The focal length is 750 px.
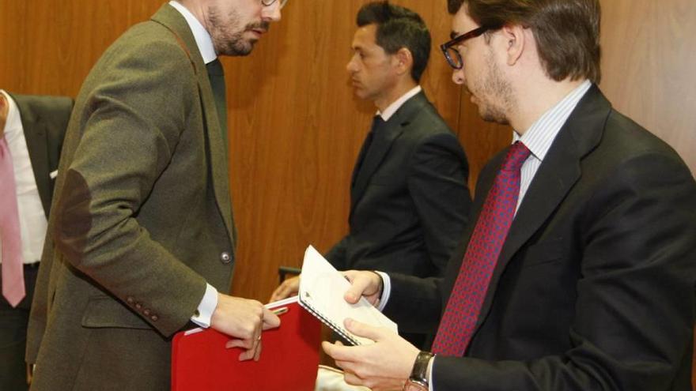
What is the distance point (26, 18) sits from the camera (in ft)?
15.1

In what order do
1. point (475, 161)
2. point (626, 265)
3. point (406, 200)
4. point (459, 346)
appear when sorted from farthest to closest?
1. point (475, 161)
2. point (406, 200)
3. point (459, 346)
4. point (626, 265)

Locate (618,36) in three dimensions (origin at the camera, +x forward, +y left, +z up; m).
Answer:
(3.02, -1.09, 0.64)

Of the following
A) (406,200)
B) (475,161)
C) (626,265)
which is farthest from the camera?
(475,161)

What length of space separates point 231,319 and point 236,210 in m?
2.71

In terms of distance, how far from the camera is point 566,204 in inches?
53.4

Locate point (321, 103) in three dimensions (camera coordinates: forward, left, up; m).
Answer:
(4.02, 0.14, 0.49)

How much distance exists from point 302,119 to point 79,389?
255 cm

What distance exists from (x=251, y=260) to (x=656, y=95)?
7.52ft

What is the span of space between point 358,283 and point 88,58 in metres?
3.33

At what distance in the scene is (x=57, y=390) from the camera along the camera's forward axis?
168 centimetres

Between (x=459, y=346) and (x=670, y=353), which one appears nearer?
(x=670, y=353)

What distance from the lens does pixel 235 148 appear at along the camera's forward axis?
4.23 metres

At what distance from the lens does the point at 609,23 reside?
3041 mm

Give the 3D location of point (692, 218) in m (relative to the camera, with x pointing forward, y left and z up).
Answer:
(1.28, -0.58, -0.04)

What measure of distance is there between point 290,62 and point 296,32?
0.16m

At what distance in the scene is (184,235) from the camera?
1.69 m

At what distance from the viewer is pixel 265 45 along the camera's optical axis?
4.10 metres

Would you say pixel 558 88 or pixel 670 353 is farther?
pixel 558 88

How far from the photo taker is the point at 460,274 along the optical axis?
1.58 metres

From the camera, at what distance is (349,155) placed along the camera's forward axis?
399cm

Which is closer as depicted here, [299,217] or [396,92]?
[396,92]

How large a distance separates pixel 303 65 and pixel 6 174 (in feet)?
5.60
